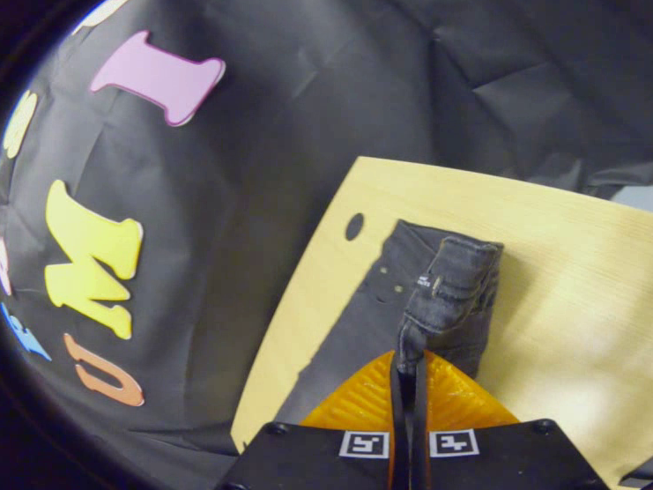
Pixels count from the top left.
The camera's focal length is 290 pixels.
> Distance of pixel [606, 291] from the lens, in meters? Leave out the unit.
0.136
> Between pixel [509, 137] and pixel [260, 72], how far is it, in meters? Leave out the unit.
0.730
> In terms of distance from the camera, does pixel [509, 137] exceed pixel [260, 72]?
Yep.
